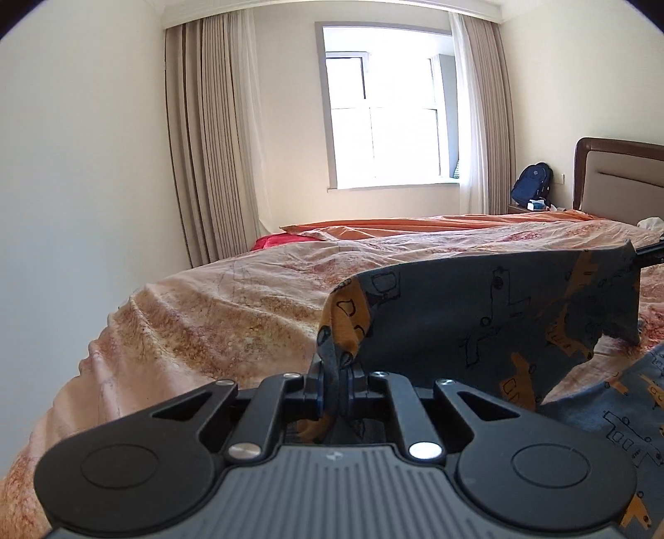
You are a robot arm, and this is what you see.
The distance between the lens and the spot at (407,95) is 293.2 cm.
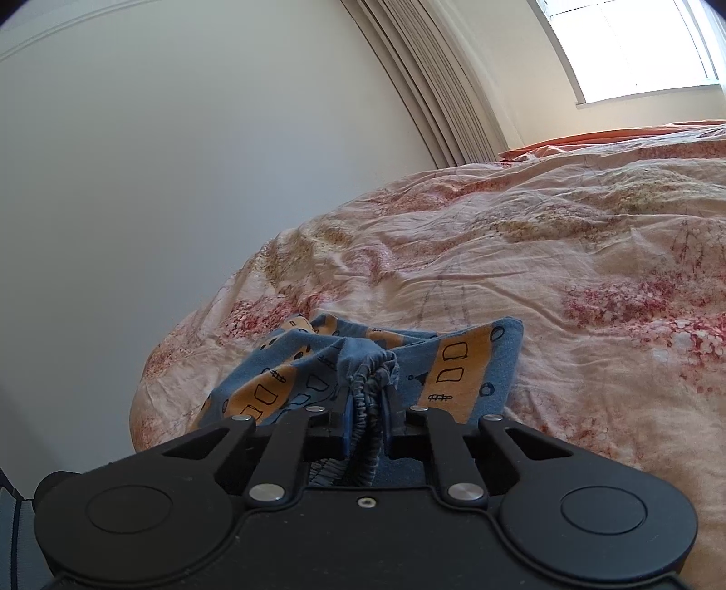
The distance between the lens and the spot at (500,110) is 201.2 cm.
